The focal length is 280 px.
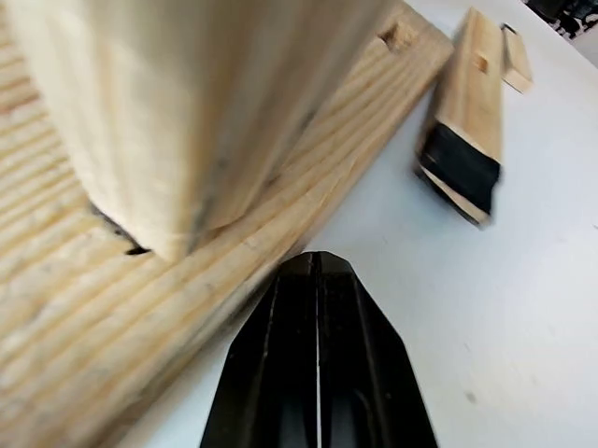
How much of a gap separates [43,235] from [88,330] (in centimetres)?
2.7

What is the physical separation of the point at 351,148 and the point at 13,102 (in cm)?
10.9

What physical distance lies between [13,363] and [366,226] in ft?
0.36

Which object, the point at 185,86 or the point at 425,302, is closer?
the point at 185,86

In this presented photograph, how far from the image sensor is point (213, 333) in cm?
7.4

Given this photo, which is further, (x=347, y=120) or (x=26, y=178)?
(x=347, y=120)

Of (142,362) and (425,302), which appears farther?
(425,302)

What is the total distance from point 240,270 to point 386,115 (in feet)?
0.33

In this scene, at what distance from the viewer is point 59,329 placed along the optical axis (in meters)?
0.06

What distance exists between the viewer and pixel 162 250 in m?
0.07

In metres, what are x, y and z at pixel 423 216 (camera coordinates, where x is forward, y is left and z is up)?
(0.134, -0.055, 0.012)

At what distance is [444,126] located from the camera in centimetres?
12.7

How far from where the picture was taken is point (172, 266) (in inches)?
2.88

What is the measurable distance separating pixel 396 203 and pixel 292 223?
6.4 centimetres

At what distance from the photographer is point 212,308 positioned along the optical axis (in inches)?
2.83

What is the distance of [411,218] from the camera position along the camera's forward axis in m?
0.13

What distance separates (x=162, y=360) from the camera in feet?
0.21

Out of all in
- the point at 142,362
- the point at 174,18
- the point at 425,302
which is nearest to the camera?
the point at 174,18

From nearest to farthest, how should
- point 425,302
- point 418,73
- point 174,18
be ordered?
point 174,18 < point 425,302 < point 418,73

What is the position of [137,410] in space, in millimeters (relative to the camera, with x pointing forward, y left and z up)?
(64, 39, -38)

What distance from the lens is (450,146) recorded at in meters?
0.12

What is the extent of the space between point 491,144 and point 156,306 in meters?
0.15

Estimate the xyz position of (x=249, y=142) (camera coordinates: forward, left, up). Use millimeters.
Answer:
(62, 13, 22)
